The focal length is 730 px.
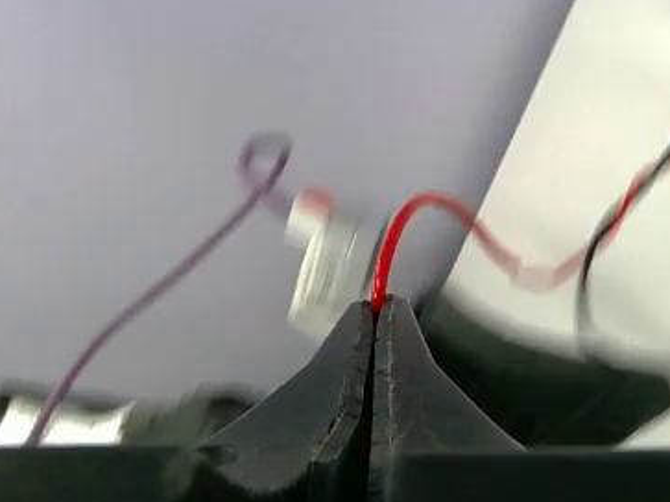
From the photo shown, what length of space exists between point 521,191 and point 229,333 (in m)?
0.37

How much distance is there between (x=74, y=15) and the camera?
672 millimetres

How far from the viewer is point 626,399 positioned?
315 mm

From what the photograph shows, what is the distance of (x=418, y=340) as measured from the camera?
11.8 cm

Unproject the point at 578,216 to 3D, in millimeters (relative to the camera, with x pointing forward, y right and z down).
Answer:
(632, 217, -30)

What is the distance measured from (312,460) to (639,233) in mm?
544

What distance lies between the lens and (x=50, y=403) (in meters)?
0.58

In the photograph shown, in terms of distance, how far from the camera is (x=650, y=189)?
55.5 centimetres

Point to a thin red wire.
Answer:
[395, 231]

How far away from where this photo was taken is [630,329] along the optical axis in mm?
547

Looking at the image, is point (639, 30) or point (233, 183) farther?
point (233, 183)

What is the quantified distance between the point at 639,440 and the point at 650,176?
20.4 centimetres

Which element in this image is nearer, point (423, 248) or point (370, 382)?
point (370, 382)

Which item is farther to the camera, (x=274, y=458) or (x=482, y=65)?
(x=482, y=65)

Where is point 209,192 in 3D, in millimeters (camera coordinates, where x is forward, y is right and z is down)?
(777, -129, -61)

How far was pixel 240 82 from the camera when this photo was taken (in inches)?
28.77

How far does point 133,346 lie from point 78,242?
0.457ft

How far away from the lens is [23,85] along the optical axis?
690 mm
